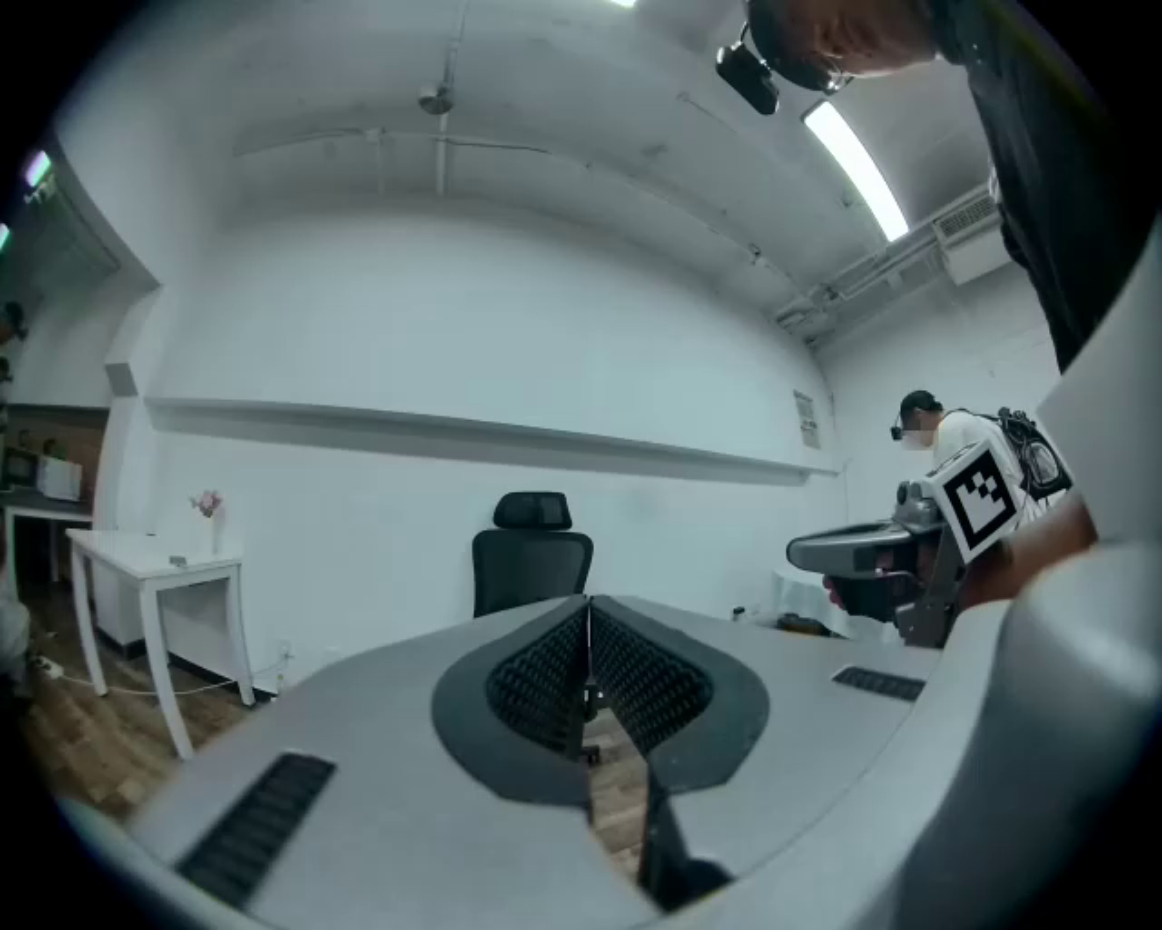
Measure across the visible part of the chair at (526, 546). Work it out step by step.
Physical size ≈ 48.2 cm
Opposite edges: (473, 559), (584, 534)
Apparent size = sqrt((584 - 473)^2 + (559 - 534)^2) = 114 px
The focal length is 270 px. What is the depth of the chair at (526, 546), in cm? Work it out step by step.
Depth = focal length * physical size / apparent size = 270 * 48.2 / 114 = 114.2 cm
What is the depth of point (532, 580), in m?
1.031
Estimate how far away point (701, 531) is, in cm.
156.8
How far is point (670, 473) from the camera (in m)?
1.567
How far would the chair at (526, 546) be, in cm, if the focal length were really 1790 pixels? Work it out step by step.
Depth = focal length * physical size / apparent size = 1790 * 48.2 / 114 = 756.8 cm
